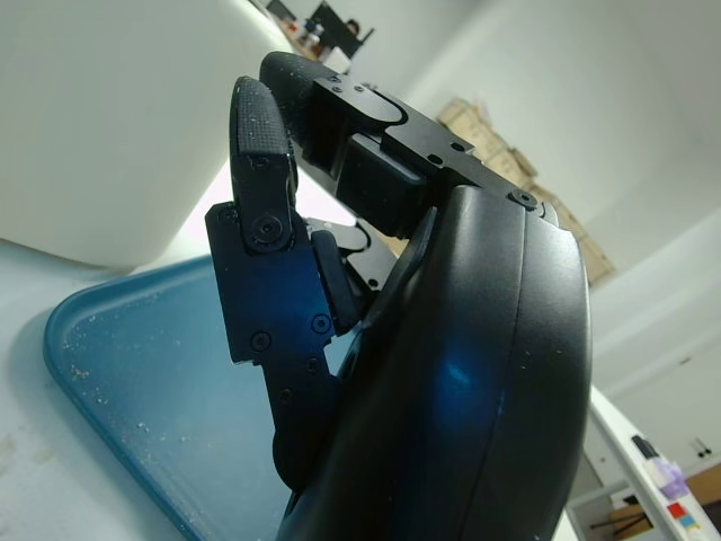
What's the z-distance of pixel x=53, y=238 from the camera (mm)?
186 mm
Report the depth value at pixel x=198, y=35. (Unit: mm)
143 mm
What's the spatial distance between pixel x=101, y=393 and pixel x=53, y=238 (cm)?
9.4 cm
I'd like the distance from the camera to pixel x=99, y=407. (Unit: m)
0.154 m
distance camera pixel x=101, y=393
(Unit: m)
0.158 m
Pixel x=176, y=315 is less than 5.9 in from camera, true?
no
